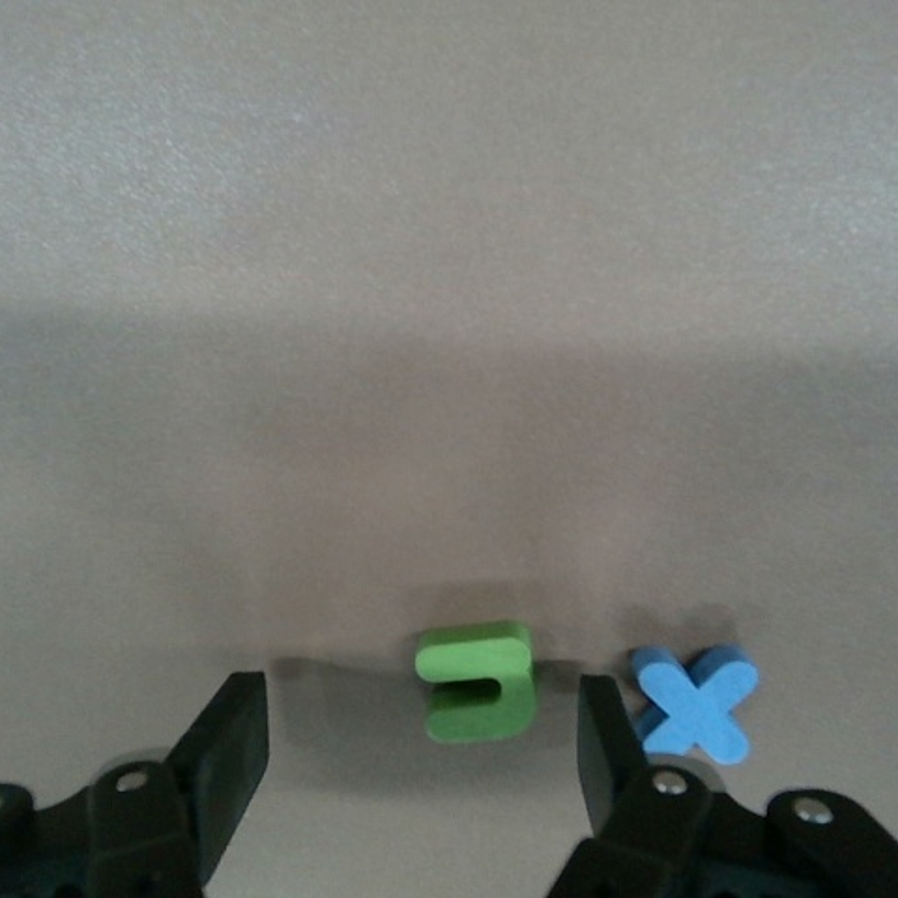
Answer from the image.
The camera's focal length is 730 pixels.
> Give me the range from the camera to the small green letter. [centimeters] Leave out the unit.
14.7
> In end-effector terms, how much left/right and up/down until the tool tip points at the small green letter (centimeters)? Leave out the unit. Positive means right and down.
+1.3, -2.1
